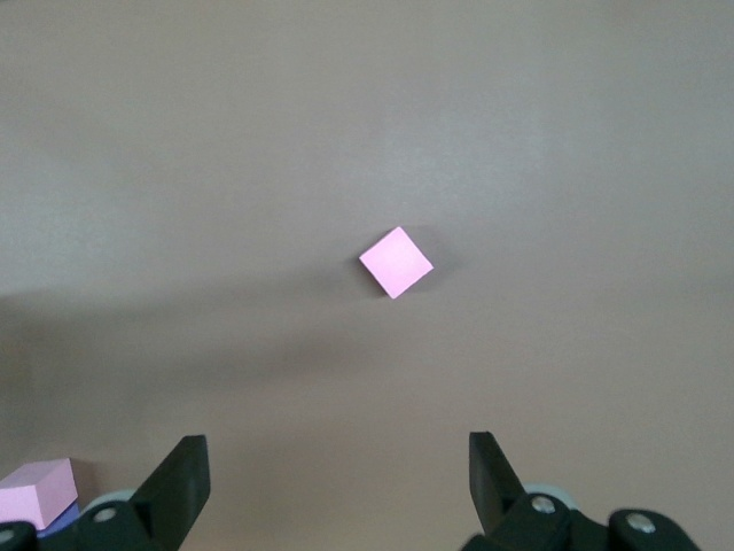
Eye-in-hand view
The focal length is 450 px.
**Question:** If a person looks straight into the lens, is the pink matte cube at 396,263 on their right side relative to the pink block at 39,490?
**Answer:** No

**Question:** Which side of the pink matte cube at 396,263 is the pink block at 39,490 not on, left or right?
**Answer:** Right

